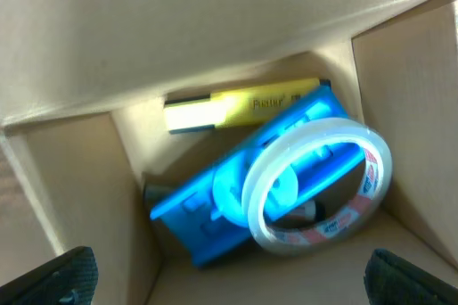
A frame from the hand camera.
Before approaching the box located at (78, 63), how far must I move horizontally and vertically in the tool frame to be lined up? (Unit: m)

You'd move 0.060 m left and 0.056 m up.

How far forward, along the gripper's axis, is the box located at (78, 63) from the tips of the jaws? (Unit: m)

The box located at (78, 63) is 0.052 m ahead.

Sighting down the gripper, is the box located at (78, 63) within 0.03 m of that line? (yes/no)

no

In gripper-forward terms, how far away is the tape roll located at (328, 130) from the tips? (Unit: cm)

About 6.9 cm along the axis.

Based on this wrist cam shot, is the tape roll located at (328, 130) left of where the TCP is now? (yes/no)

no

